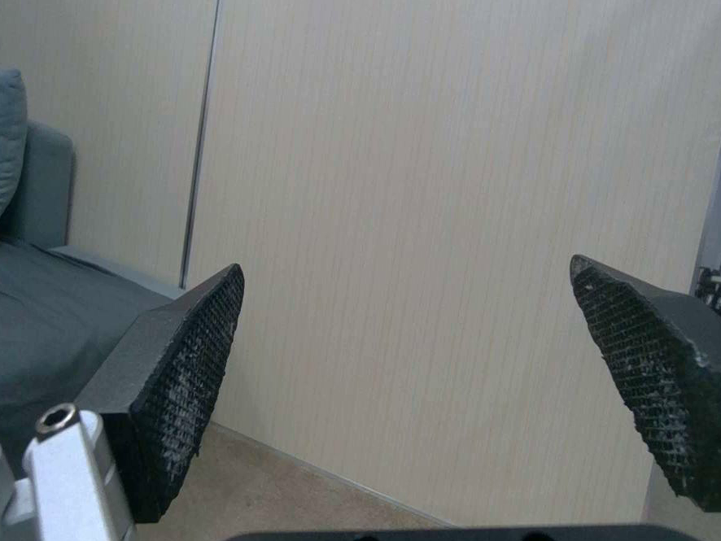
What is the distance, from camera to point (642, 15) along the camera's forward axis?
0.849m

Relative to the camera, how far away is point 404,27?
993 millimetres

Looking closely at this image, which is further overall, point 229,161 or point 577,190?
point 229,161

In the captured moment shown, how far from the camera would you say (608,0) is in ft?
2.840

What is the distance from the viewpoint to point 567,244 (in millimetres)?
932

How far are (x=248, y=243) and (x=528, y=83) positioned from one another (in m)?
0.805

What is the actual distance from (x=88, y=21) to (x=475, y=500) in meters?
1.535

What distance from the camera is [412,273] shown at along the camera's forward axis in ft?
3.402

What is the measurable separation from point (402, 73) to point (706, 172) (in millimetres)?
708

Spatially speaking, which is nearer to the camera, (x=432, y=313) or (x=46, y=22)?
(x=432, y=313)

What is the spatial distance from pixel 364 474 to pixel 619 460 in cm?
64.1

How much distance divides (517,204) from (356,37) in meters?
0.521

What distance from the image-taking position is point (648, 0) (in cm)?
84.3

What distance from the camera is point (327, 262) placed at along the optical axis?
43.15 inches

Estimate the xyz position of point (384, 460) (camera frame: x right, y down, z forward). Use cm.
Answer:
(6.8, 39.1, 109.2)

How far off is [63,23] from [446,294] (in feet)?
4.319

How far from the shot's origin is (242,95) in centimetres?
112.9

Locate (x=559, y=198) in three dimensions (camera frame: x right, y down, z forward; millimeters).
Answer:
(477, -128, 931)

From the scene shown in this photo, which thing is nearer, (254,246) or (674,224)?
(674,224)

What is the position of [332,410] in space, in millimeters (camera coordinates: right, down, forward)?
(-76, 294, 1121)

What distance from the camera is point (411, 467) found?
1.073 metres
